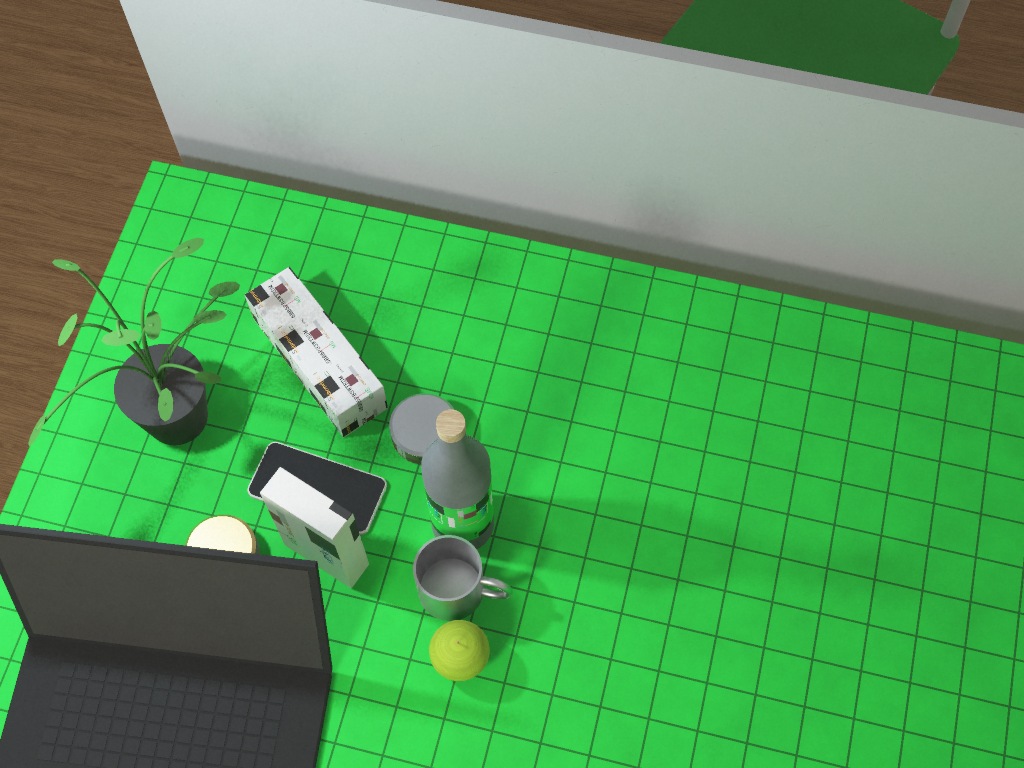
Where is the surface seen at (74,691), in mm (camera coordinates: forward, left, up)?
(1628, 501, -352)

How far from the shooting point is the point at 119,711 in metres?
1.62

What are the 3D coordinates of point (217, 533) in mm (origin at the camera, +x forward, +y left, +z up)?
(1685, 349, -177)

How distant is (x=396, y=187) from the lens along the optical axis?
6.581 ft

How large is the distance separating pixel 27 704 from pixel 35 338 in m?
1.31

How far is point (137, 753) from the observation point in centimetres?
159.8

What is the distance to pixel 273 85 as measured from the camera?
185.5cm

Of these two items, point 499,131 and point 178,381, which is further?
point 499,131

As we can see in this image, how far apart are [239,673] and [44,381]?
4.285 ft

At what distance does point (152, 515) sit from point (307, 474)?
19.4cm

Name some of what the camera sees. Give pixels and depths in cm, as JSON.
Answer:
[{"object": "bottle", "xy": [458, 482], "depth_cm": 152.5}, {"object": "laptop", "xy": [162, 655], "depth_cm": 164.6}]

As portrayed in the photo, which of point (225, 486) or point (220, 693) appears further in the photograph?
point (225, 486)

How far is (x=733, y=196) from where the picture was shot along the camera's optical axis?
182.0 centimetres

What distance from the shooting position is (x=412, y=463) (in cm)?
175.9

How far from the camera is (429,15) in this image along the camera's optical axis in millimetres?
1647

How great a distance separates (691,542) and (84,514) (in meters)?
0.74

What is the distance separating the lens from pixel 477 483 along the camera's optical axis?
1.54 m

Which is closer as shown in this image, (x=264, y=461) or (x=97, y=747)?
(x=97, y=747)
